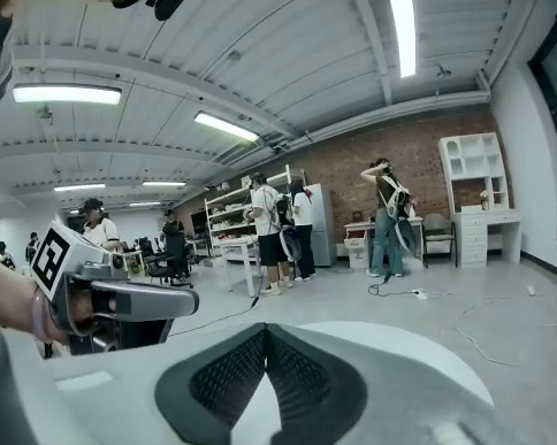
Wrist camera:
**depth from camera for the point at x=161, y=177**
186.5 in

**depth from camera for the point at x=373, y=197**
121.1 in

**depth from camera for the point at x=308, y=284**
95.3 in

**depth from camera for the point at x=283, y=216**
87.5 in

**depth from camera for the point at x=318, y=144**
142.0 in

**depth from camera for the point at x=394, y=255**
84.4 in

